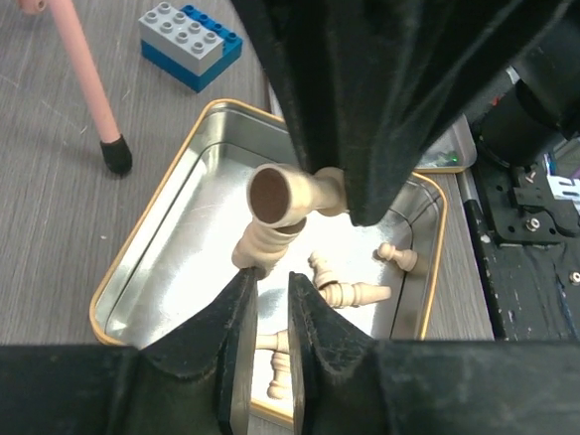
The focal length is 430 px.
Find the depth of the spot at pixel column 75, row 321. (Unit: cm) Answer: 27.0 centimetres or so.
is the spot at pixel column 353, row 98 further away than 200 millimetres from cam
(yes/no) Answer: no
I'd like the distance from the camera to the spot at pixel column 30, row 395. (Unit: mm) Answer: Maybe 31 millimetres.
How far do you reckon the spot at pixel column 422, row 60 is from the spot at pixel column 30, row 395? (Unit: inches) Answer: Just about 3.9 inches.
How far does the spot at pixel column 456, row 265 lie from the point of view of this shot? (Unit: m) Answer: Its depth is about 0.350 metres.
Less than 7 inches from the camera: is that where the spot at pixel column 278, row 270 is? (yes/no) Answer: no
